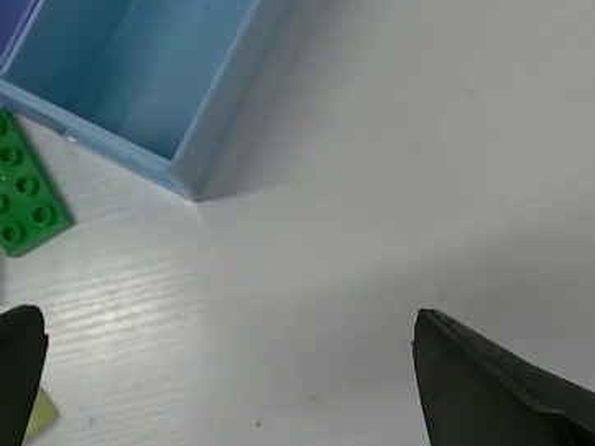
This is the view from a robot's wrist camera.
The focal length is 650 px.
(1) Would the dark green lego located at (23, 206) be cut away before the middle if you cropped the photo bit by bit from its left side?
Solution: Yes
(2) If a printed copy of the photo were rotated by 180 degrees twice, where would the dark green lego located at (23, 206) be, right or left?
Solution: Left
